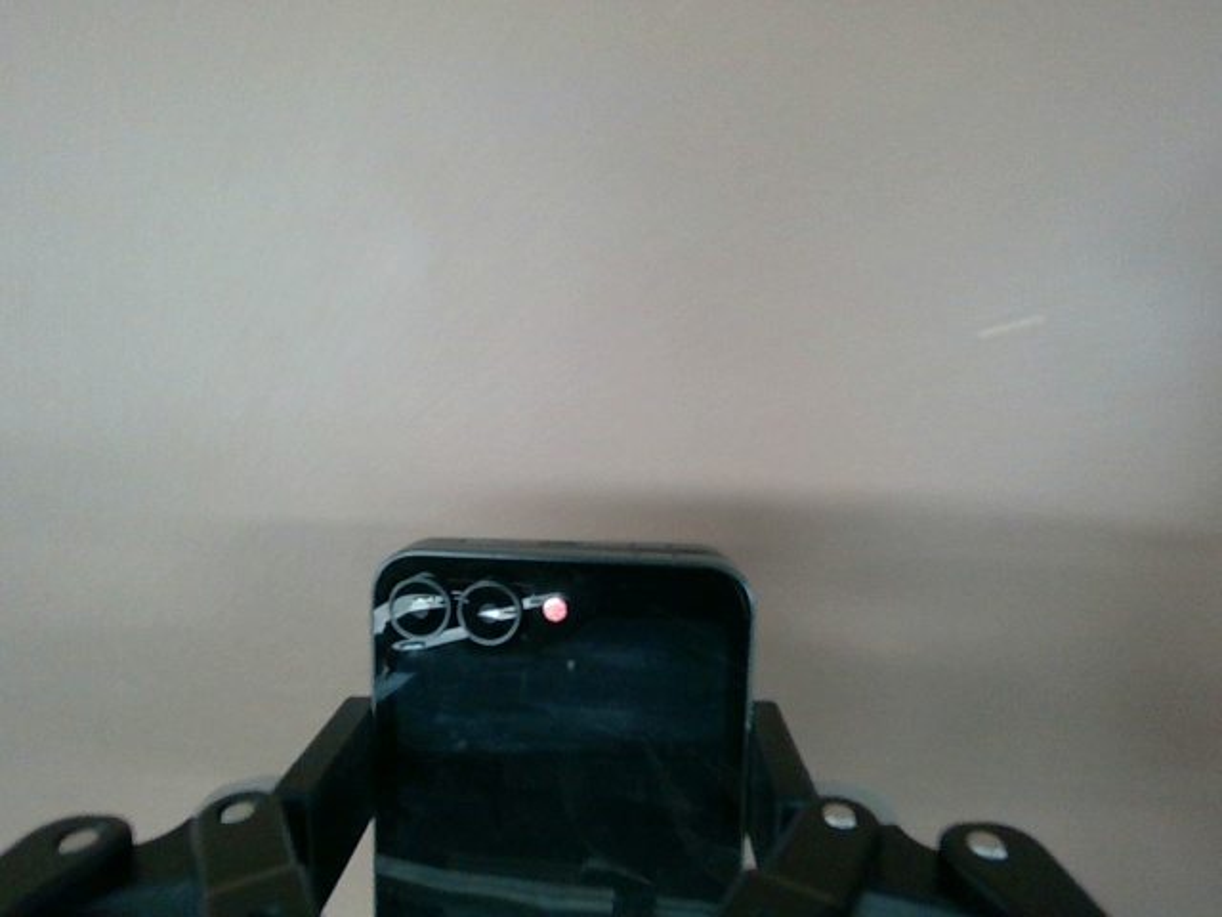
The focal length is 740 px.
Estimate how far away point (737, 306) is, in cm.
24.1
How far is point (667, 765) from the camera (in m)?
0.136
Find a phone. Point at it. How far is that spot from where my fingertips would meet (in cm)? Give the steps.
Where the fingertips would meet: at (567, 730), depth ≈ 16.4 cm
Phone: at (562, 682), depth ≈ 13.6 cm
Ahead = object depth - fingertip depth = 13.6 - 16.4 = -2.8 cm
Right of the fingertips ≈ 0.1 cm
Down from the fingertips ≈ -1.9 cm
Distance = √(ahead² + right² + down²) = √((-2.8)² + 0.1² + (-1.9)²) = 3.4 cm
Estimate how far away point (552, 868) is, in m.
0.137
